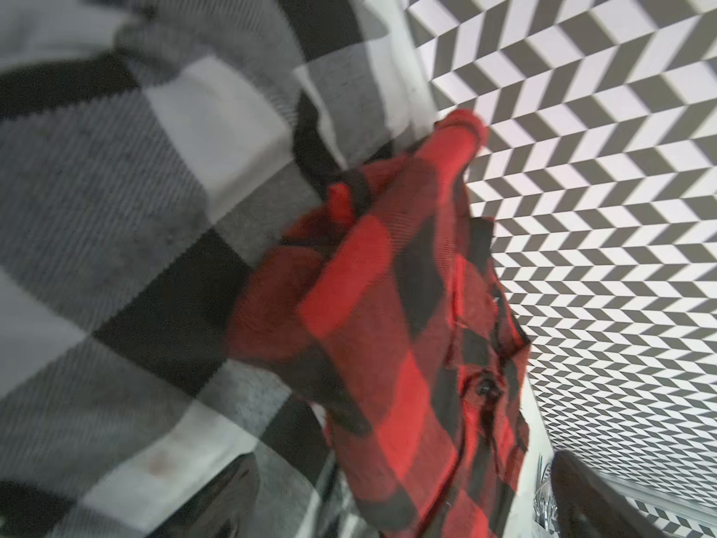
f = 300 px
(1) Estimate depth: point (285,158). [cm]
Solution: Point (285,158) lies at roughly 11.7 cm from the camera.
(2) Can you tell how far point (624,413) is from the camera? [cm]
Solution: The distance between the lens and point (624,413) is 49.0 cm.
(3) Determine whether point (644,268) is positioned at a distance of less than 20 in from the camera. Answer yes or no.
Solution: Yes.
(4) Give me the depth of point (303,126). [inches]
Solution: Seen from the camera, point (303,126) lies at a depth of 4.7 in.
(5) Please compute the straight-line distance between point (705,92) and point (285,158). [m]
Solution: In the real scene, point (705,92) and point (285,158) are separated by 0.262 m, point to point.
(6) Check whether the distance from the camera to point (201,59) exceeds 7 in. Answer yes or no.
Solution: No.
